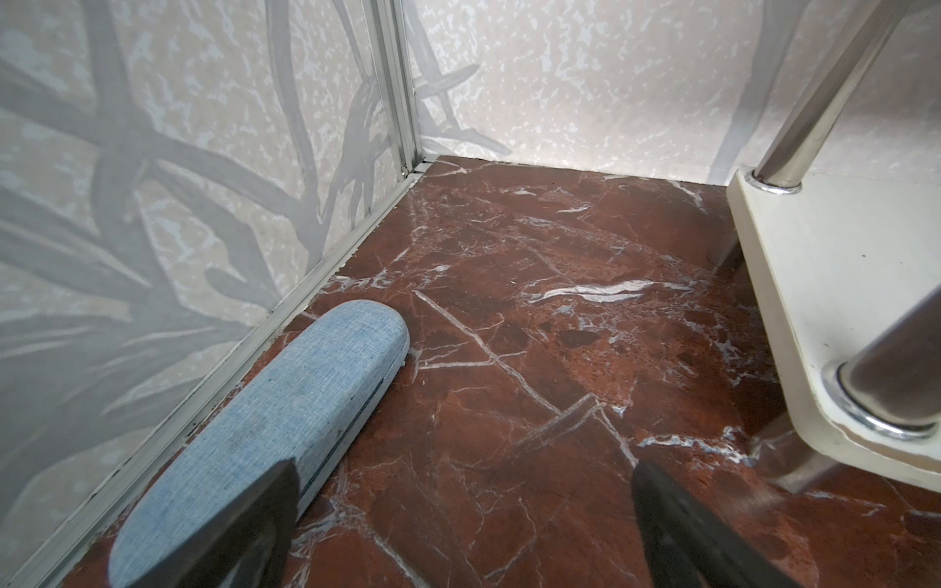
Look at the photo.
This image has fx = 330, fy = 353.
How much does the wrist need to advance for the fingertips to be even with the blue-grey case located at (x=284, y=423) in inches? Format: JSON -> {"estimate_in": 2.2}
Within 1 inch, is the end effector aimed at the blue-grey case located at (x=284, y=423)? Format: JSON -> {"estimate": false}
